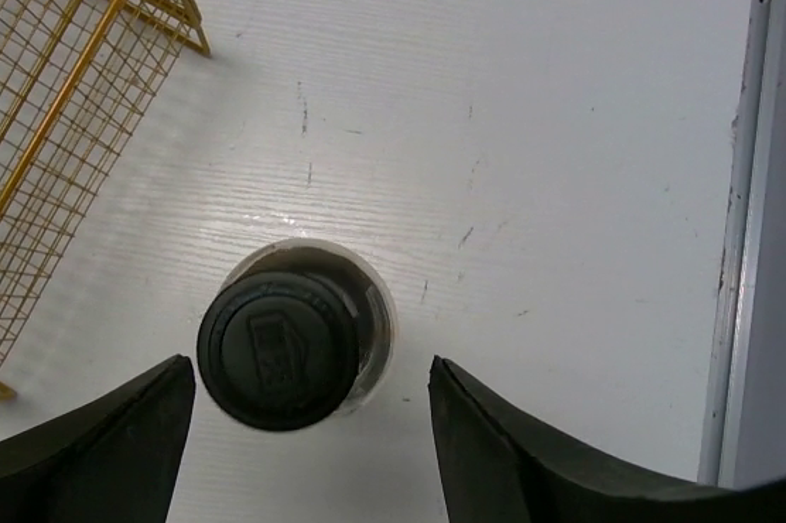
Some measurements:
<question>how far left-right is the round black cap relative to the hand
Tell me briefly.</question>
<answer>Just about 0.4 cm left.</answer>
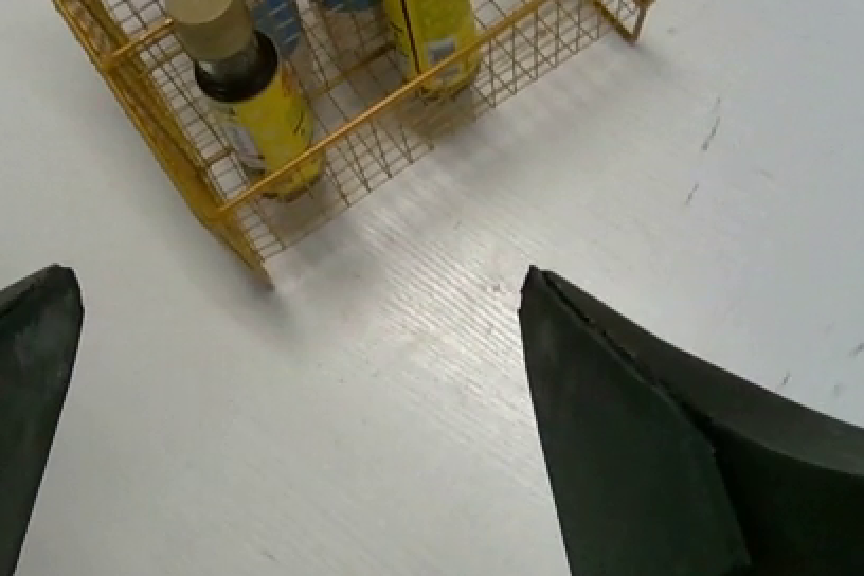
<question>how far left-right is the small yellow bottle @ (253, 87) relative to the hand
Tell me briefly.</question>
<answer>Just about 2.9 cm left.</answer>
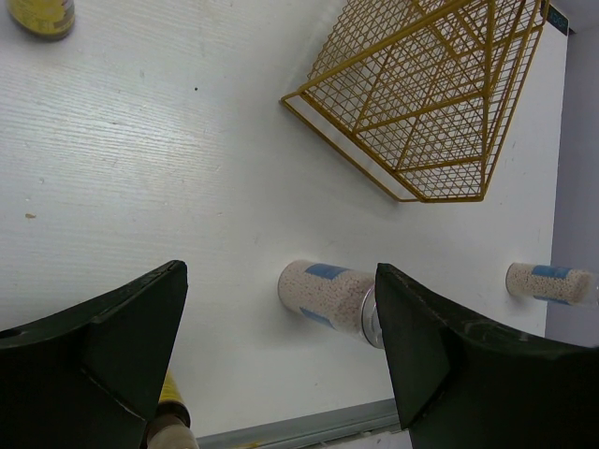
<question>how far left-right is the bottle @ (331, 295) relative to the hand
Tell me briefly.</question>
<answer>Just about 4.0 cm right.</answer>
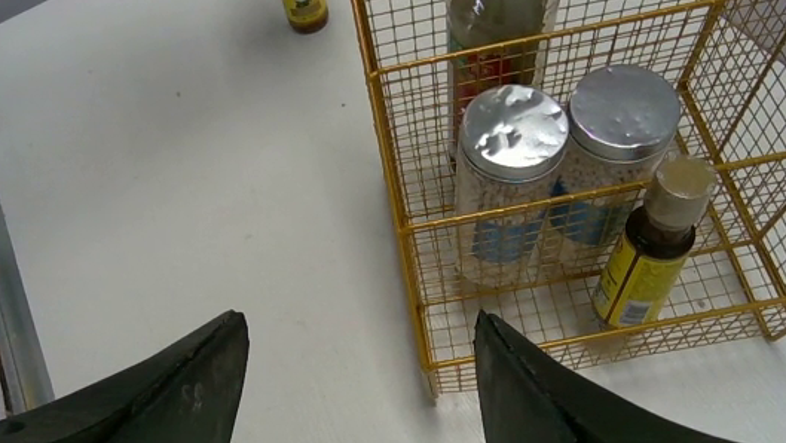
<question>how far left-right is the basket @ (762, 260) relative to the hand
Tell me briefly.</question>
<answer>Just about 27.9 cm right.</answer>
